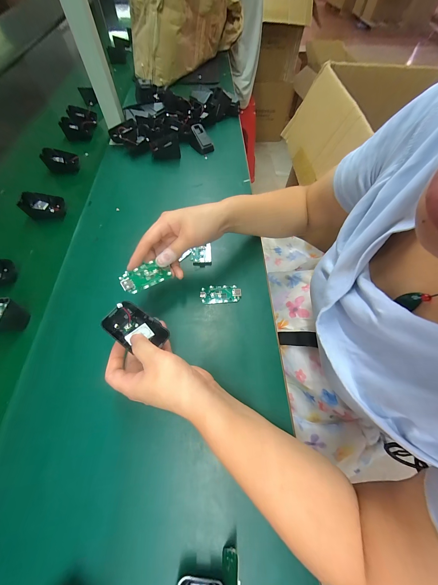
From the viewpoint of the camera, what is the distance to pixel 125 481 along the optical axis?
238 millimetres

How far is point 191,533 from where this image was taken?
214mm

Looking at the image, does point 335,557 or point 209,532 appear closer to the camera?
point 335,557

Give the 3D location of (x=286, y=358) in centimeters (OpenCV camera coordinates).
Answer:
(11.2, 11.1, 35.8)

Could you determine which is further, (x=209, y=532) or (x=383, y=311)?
(x=209, y=532)

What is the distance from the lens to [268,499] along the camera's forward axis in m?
0.180

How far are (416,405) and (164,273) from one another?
0.275m

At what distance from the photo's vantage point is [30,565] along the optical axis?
0.203 m

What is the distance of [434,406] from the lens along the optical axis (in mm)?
132

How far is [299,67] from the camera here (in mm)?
1936

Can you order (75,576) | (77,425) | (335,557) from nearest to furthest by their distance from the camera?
(335,557)
(75,576)
(77,425)

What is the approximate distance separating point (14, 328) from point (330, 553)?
0.435 metres

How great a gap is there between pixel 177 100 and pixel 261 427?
0.770m

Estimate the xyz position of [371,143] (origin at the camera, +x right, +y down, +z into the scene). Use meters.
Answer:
(0.175, -0.171, 0.251)

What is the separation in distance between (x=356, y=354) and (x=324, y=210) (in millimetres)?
252

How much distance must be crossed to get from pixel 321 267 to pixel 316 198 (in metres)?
0.139

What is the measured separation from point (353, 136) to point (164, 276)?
481 millimetres

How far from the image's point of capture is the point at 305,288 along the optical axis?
38.0 cm

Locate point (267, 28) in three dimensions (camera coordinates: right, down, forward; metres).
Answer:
(0.274, -1.500, 1.254)

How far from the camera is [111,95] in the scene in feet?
1.658

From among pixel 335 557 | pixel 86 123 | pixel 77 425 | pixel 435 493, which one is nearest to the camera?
pixel 435 493

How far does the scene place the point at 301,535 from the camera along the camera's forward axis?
174 millimetres

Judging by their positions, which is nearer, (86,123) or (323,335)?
(323,335)
